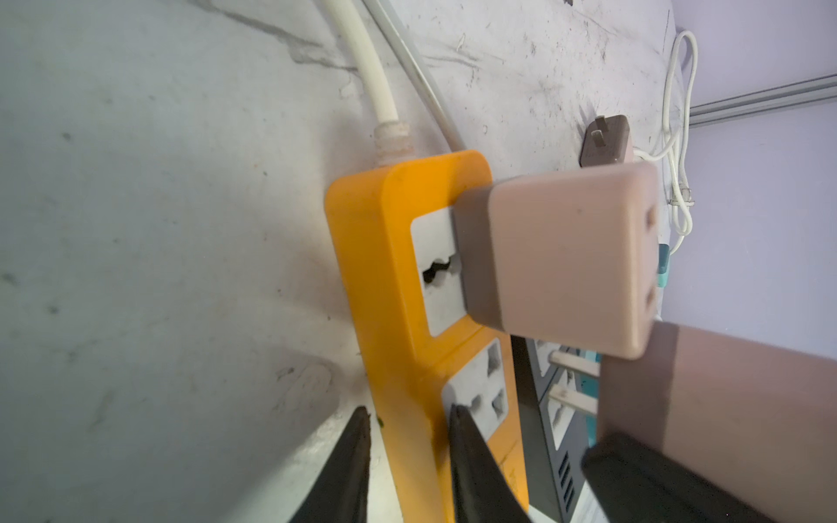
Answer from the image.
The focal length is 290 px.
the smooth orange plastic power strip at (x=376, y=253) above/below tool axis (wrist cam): 0.053 m up
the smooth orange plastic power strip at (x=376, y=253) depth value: 0.080 m
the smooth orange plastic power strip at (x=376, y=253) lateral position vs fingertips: 0.009 m to the left
